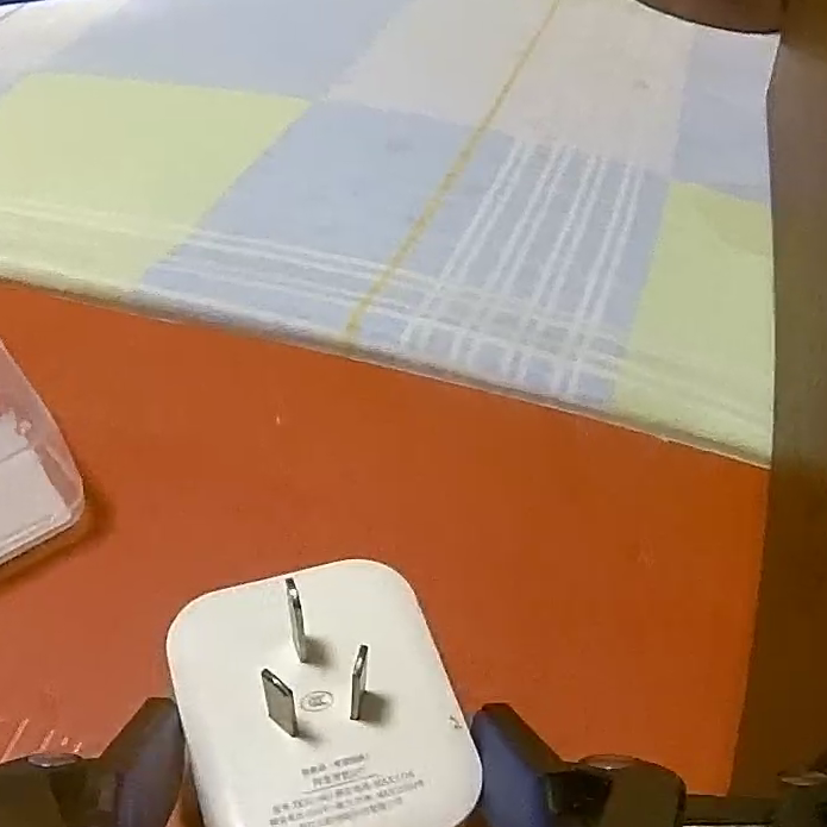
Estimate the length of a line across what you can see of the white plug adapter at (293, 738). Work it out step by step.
Physical size ≈ 4.2 cm
Opposite edges: (190, 764), (457, 699)
Size in the image = √((457 - 190)² + (764 - 699)²) = 275 px
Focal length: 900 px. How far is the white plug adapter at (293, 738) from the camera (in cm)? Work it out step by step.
Depth = focal length · physical size / size in the image = 900 · 4.2 / 275 = 13.7 cm
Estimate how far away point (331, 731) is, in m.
0.131
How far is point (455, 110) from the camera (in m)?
0.334
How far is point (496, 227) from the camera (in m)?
0.284
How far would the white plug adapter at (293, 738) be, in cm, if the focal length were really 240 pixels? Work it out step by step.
Depth = focal length · physical size / size in the image = 240 · 4.2 / 275 = 3.7 cm
